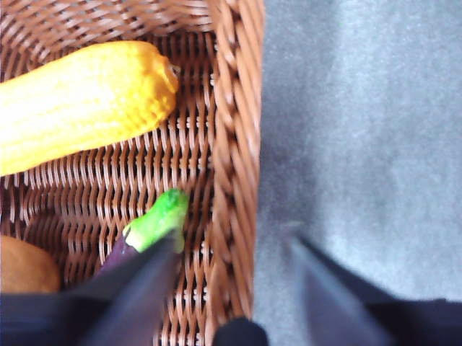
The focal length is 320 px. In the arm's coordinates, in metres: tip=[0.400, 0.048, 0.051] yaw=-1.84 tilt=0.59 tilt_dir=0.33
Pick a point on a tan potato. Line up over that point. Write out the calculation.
Tan potato: pixel (29, 269)
Spot straight below the gripper: (236, 234)
Gap right in the picture ≈ -0.096 m
Gap up in the picture ≈ -0.019 m
Picture right, in the arm's axes = (cos(yaw), sin(yaw)) = (cos(-1.84), sin(-1.84)) = (-0.266, -0.964)
Picture up, in the arm's axes = (-sin(yaw), cos(yaw)) = (0.964, -0.266)
Move = gap right × picture right + gap up × picture up = -0.096 × (-0.266, -0.964) + (-0.019) × (0.964, -0.266) = (0.007, 0.098) m
New position = tip + move = (0.400, 0.048) + (0.007, 0.098) = (0.407, 0.146) m
Distance to move = √(0.007² + 0.098²) = 0.098 m
Already lined up (within 0.02 m)? 0.098 ≥ 0.02, so no
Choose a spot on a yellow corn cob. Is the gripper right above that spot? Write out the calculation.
Yellow corn cob: pixel (105, 94)
Spot straight below the gripper: (236, 234)
Gap right in the picture ≈ -0.048 m
Gap up in the picture ≈ 0.056 m
Picture right, in the arm's axes = (cos(yaw), sin(yaw)) = (cos(-1.84), sin(-1.84)) = (-0.266, -0.964)
Picture up, in the arm's axes = (-sin(yaw), cos(yaw)) = (0.964, -0.266)
Move = gap right × picture right + gap up × picture up = -0.048 × (-0.266, -0.964) + 0.056 × (0.964, -0.266) = (0.067, 0.031) m
New position = tip + move = (0.400, 0.048) + (0.067, 0.031) = (0.467, 0.079) m
Distance to move = √(0.067² + 0.031²) = 0.074 m
Lined up (within 0.02 m)? 0.074 ≥ 0.02, so no
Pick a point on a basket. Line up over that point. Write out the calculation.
Basket: pixel (69, 205)
Spot straight below the gripper: (236, 234)
Gap right in the picture ≈ -0.107 m
Gap up in the picture ≈ 0.011 m
Picture right, in the arm's axes = (cos(yaw), sin(yaw)) = (cos(-1.84), sin(-1.84)) = (-0.266, -0.964)
Picture up, in the arm's axes = (-sin(yaw), cos(yaw)) = (0.964, -0.266)
Move = gap right × picture right + gap up × picture up = -0.107 × (-0.266, -0.964) + 0.011 × (0.964, -0.266) = (0.039, 0.100) m
New position = tip + move = (0.400, 0.048) + (0.039, 0.100) = (0.439, 0.148) m
Distance to move = √(0.039² + 0.100²) = 0.107 m
Already lined up (within 0.02 m)? 0.107 ≥ 0.02, so no
